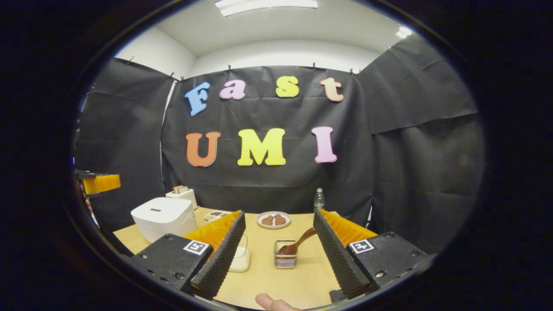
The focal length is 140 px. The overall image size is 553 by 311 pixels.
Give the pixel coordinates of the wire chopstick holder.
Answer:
(285, 259)

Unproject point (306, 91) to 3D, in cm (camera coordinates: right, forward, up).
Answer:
(24.4, 103.3, 64.6)

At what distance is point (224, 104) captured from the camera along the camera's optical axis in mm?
1009

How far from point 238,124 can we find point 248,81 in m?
0.468

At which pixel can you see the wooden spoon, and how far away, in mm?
[300, 242], 357 mm

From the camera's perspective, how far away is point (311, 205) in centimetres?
94.9

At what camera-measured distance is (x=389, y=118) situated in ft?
2.437

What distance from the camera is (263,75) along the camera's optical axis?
1.032 meters

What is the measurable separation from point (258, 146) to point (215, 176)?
16.38 inches

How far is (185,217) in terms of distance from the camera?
0.426 metres

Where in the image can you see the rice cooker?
[164,218]

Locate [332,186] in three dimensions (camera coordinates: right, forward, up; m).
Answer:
(0.398, 0.954, -0.235)

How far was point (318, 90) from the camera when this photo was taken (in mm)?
1029

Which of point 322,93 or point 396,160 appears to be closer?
point 396,160

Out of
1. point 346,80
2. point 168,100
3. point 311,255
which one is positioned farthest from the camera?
point 346,80

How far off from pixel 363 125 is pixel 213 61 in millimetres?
1823

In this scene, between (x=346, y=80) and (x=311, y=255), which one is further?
(x=346, y=80)

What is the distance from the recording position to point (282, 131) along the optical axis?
3.348 feet

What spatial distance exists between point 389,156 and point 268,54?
1.662 m

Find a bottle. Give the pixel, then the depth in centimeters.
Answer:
(319,199), 72.6 centimeters

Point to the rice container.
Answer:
[241, 258]

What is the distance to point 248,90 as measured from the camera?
102.6 cm
